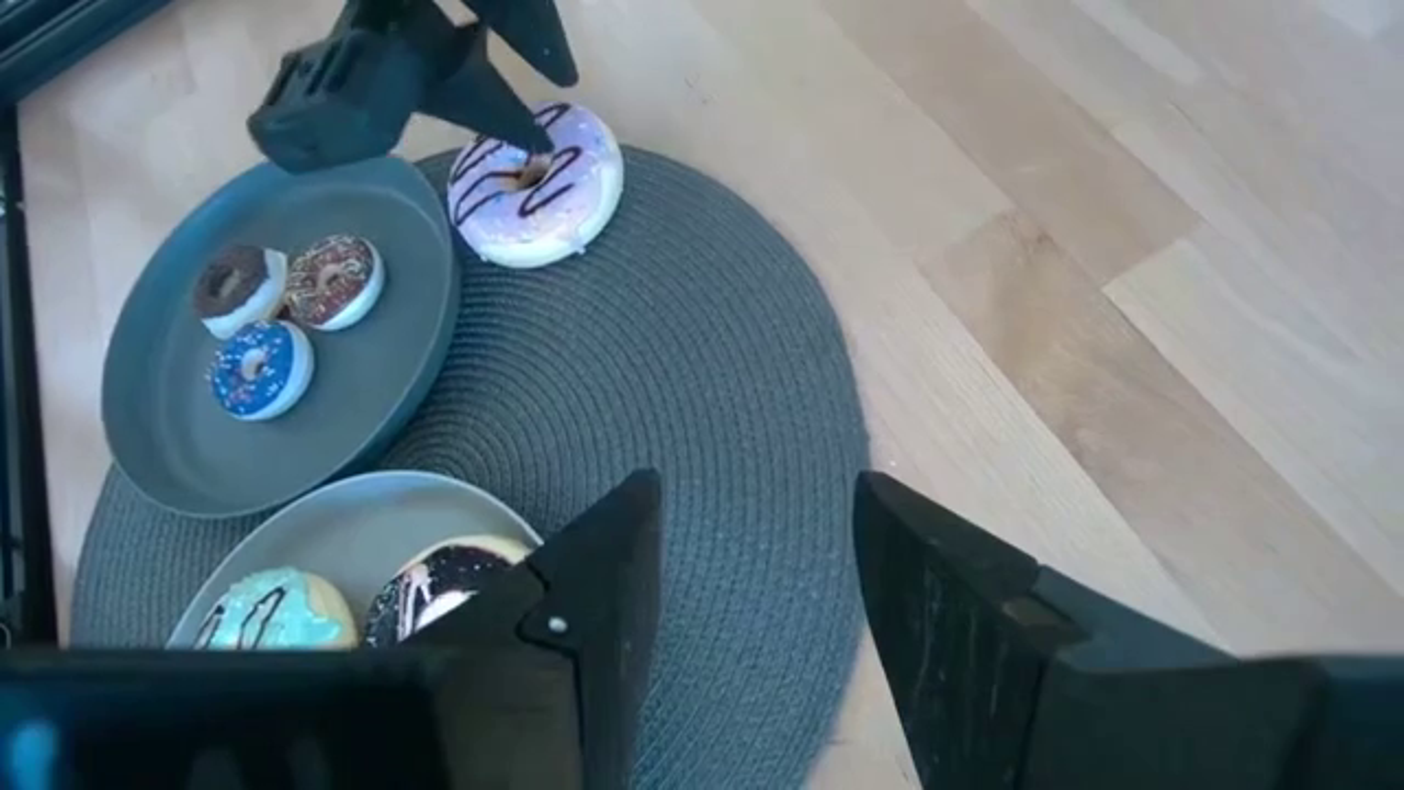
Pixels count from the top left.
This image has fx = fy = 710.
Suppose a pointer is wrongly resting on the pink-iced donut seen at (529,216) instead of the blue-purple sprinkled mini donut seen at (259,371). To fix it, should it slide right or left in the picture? left
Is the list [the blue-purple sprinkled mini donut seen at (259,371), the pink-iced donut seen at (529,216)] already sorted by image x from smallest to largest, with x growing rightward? yes
